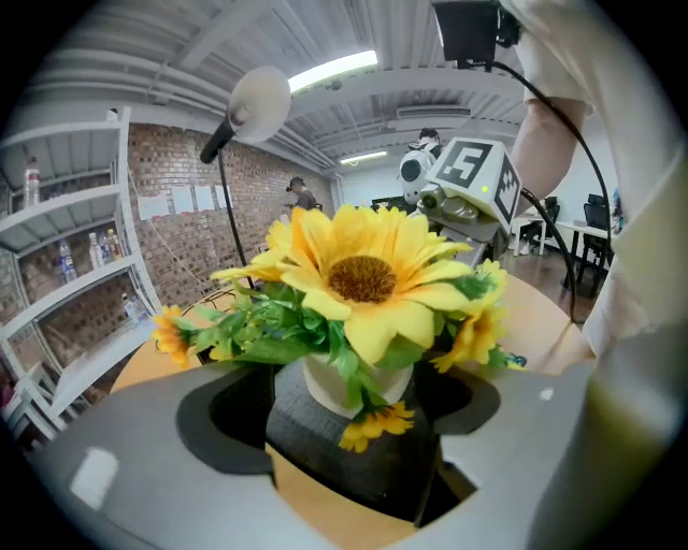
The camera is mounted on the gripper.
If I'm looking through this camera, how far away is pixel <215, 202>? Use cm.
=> approx. 155.8 cm
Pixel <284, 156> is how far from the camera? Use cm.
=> approx. 281.1 cm
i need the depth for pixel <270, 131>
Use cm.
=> approx. 27.2 cm
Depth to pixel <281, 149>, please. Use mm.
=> approx. 2697 mm
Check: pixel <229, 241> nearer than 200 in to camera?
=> yes
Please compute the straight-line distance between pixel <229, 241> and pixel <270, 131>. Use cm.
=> approx. 198.4 cm
